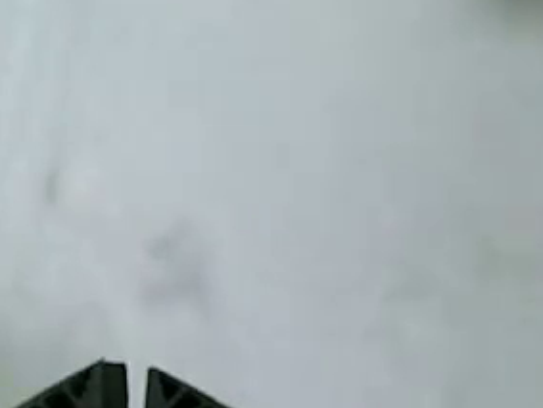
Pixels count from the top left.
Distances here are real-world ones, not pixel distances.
### how far apart the spot at pixel [396, 334] and the spot at pixel [542, 378]
1.1 inches

### What's the distance from my viewpoint to the spot at pixel [367, 261]?
7.0 inches

### What's the camera's distance to the spot at pixel [542, 378]?
6.6 inches

### How far back from the lens is the spot at pixel [396, 334]?
6.7 inches

### Looking at this photo, what's the depth of the spot at pixel [334, 209]?
7.2 inches

### i need the depth for the spot at pixel [448, 297]
6.9 inches

### Depth of the spot at pixel [465, 374] from the viewer?
6.6 inches

